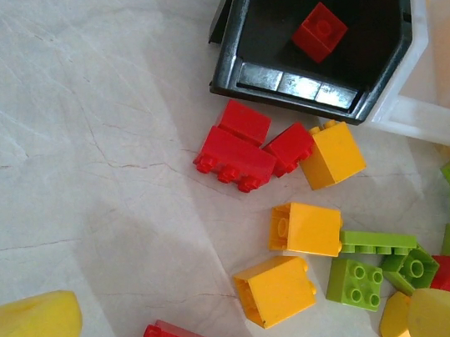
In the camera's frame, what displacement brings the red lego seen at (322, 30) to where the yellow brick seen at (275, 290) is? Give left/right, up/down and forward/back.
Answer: left 0.044 metres, down 0.188 metres, back 0.060 metres
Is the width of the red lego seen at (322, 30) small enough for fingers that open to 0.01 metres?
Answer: no
